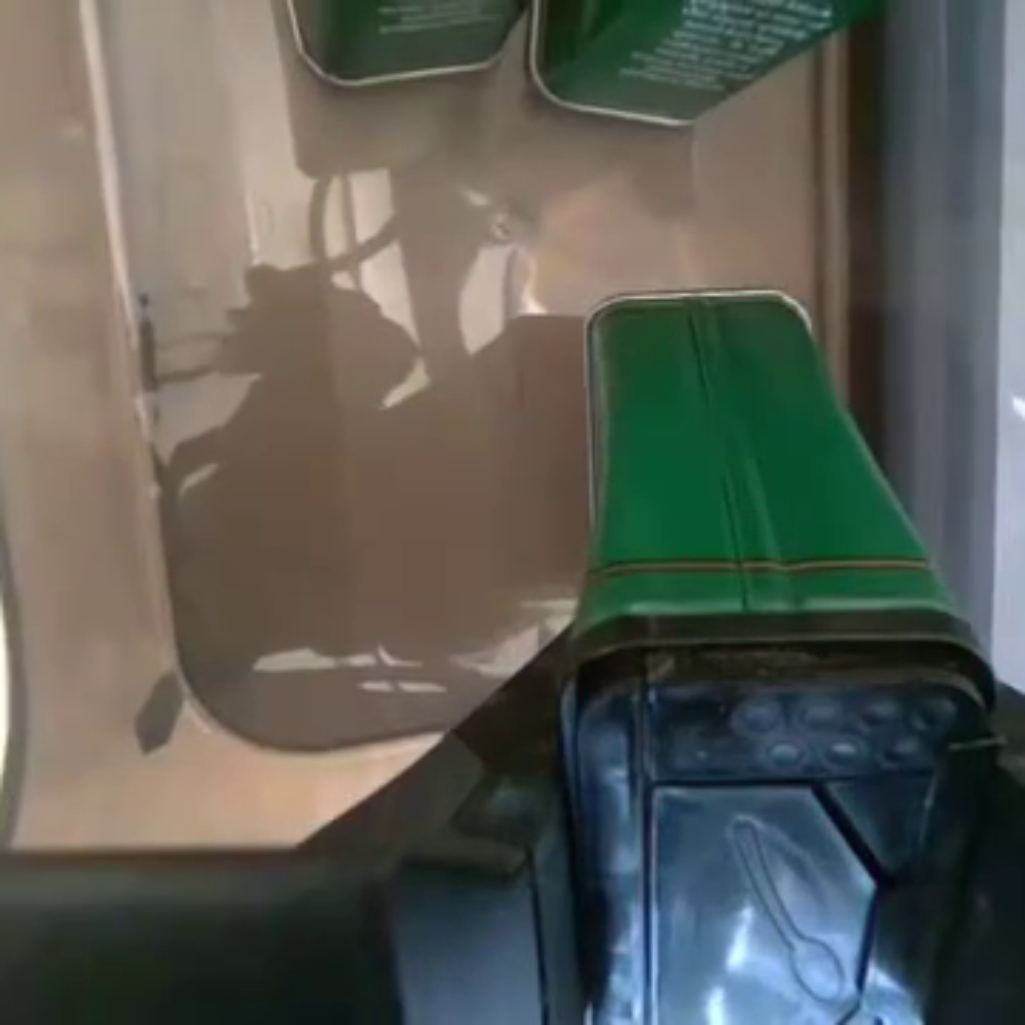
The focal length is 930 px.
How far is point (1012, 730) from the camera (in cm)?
7.4
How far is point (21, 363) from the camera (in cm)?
13.6
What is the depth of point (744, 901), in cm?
7.8
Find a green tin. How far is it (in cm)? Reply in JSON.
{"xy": [422, 46], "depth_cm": 13.8}
